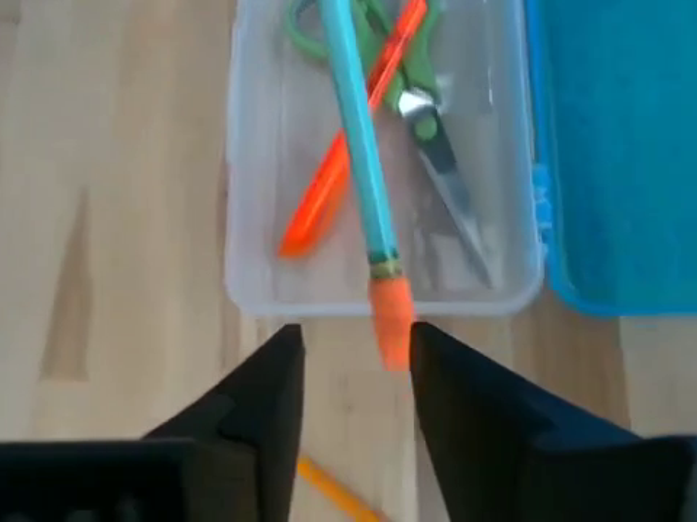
> Which has the larger distance to the camera, the point at [80, 218] or the point at [371, 406]? Answer in a sentence.
Of the point at [80, 218] and the point at [371, 406], the one farther from the camera is the point at [80, 218].
> Which has the larger distance to the camera, the point at [598, 334] or the point at [26, 364]? Answer in a sentence.
Of the point at [598, 334] and the point at [26, 364], the one farther from the camera is the point at [26, 364].
> Give the depth of the point at [176, 295] relative to the camera. In centimetres, please. Answer in a sentence.
The range from the camera to the point at [176, 295] is 24.8 cm.
> Camera distance of the point at [304, 196], in centimetres? Answer in a sentence.
From the viewpoint of this photo, the point at [304, 196] is 23.3 cm away.
> From the camera, how far is the point at [266, 100], in centimetres? Answer in a sentence.
The z-distance from the camera to the point at [266, 100] is 25.8 cm.
